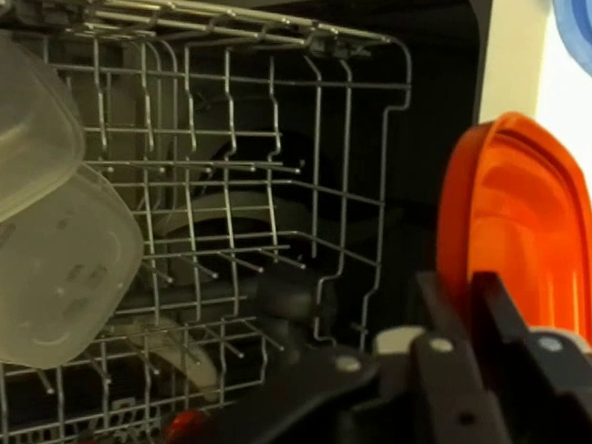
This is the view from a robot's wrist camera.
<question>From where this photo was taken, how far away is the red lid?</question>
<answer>8.8 in.</answer>
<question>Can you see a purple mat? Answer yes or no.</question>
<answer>No.</answer>
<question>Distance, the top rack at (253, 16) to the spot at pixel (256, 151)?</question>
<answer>8.3 in.</answer>
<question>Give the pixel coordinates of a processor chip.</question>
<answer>This photo doesn't show any processor chip.</answer>
